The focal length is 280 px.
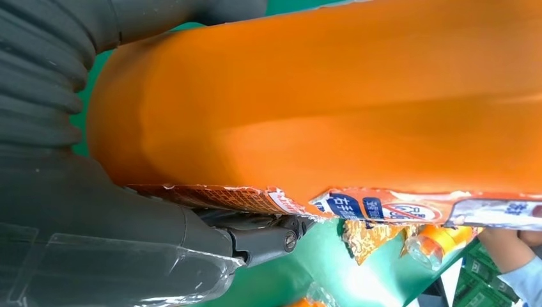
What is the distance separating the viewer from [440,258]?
0.444 m

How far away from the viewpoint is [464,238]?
1.459 feet

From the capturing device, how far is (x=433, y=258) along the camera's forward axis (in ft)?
1.461
